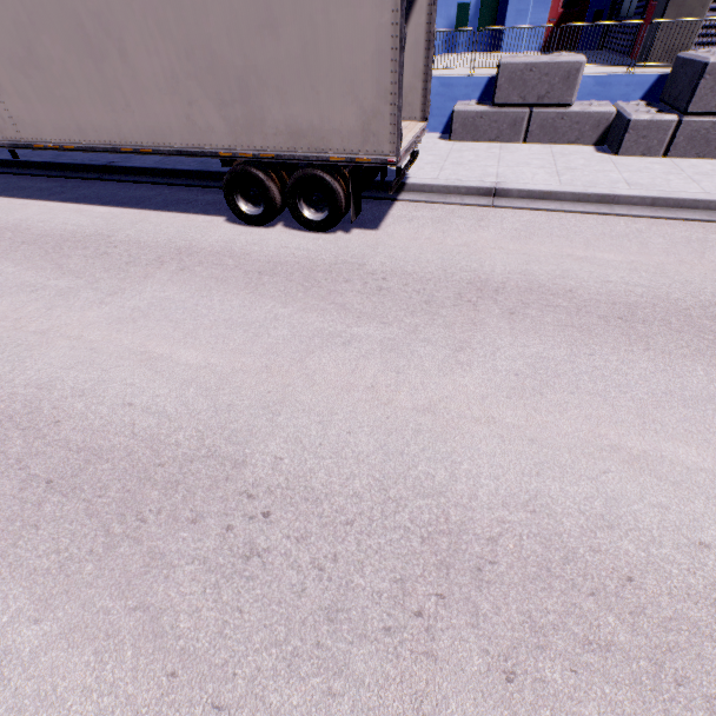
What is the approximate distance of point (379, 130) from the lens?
552cm

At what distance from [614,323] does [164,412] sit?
5.23m

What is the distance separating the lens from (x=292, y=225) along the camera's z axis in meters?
7.25

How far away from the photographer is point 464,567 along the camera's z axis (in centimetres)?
261

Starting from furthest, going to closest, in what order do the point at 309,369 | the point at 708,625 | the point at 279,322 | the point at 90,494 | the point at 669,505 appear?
the point at 279,322, the point at 309,369, the point at 90,494, the point at 669,505, the point at 708,625

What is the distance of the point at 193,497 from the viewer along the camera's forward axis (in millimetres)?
3078

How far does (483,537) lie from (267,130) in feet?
20.8

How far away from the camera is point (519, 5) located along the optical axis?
52.2 ft

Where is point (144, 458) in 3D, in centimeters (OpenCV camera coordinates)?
(-192, 90, 338)

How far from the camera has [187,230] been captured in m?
7.27

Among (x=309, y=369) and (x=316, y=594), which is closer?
(x=316, y=594)

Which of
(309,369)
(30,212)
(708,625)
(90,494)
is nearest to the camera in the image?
(708,625)

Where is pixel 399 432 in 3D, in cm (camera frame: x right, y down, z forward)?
(39, 69, 349)

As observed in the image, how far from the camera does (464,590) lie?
2.50 metres

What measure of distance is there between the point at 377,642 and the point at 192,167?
10.7 m

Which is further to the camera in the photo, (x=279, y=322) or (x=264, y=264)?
(x=264, y=264)

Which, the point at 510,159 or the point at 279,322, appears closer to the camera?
the point at 279,322

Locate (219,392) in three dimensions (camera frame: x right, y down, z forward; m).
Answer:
(-1.45, 0.37, 3.96)

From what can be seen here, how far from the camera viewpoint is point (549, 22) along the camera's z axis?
16222 mm

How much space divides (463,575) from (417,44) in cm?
836

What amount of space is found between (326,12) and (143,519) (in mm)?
6138

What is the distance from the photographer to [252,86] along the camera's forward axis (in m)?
5.65

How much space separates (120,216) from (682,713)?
404 inches
